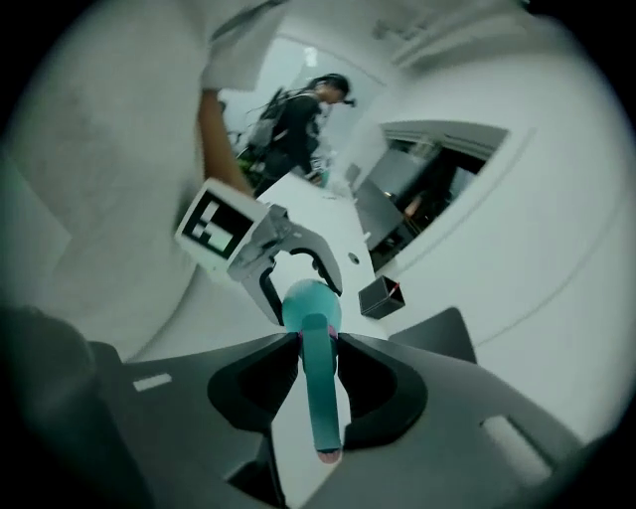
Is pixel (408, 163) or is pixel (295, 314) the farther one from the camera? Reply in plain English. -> Farther: pixel (408, 163)
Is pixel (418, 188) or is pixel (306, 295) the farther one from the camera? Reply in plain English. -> Farther: pixel (418, 188)
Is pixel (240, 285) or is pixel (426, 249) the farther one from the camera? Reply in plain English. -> Farther: pixel (426, 249)
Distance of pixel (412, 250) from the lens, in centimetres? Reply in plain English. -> I'd estimate 71.0cm.
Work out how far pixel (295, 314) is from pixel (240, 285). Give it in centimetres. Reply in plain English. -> Looks like 20.2cm.
